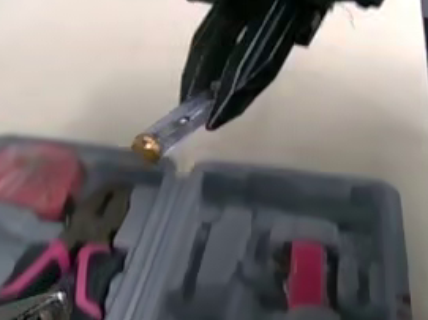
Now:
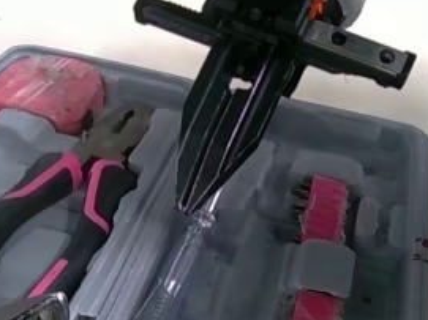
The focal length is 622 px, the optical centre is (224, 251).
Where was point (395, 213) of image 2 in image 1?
[373, 270]
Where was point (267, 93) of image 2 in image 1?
moved
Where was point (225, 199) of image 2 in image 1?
[210, 273]
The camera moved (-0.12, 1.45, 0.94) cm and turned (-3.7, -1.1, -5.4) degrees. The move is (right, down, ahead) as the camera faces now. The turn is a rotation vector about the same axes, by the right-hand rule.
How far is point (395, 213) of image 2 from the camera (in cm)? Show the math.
Same point in image 1: (373, 270)
Lens distortion: small
Without the rotation = (373, 270) rotated by (3.7, 1.1, 5.4) degrees = (385, 244)
Disparity in y = 244 - 213 = 31 px
Pixels from centre = 244 - 251 = -7 px
Depth = (focal length * move down - pixels from centre * move ahead) / disparity = (622 * 1.45 - (-7) * 0.94) / 31 = (901.9 - (-6.58)) / 31 = 908.48 / 31 = 29.3 cm
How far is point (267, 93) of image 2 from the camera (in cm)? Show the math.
Same point in image 1: it moved, so can't triangulate
Estimated depth: about 23.2 cm
